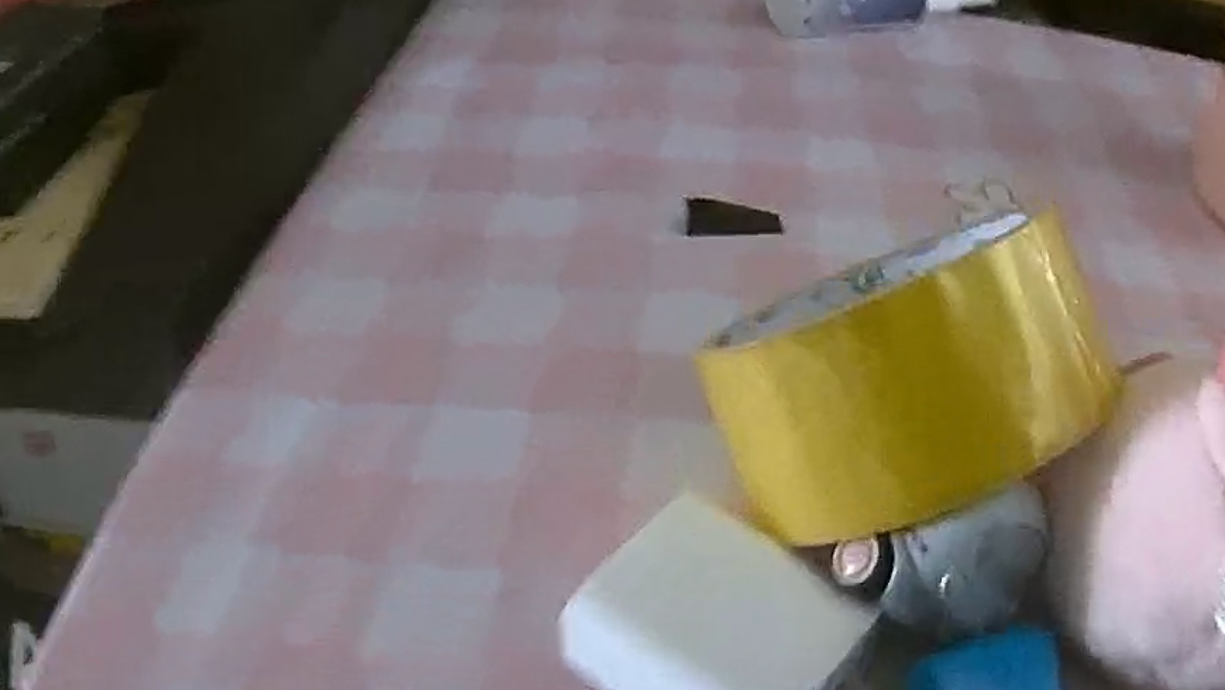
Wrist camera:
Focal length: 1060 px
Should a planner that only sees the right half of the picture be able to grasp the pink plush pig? yes
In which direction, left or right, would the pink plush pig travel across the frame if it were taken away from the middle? right
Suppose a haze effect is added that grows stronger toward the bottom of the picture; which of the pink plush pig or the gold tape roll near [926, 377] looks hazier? the pink plush pig
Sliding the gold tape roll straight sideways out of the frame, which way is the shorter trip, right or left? right
